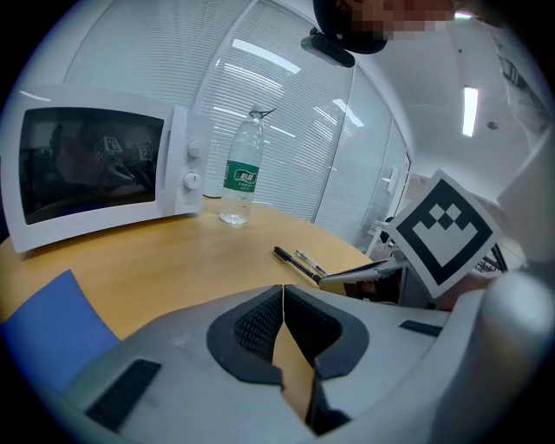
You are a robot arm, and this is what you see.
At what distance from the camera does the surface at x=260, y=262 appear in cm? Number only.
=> 22.1
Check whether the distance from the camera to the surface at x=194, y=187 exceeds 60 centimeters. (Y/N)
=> N.
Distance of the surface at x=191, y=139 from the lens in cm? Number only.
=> 22.5
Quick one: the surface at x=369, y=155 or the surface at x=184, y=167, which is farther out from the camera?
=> surface at x=369, y=155
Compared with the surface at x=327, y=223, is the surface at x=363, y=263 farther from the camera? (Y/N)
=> N.
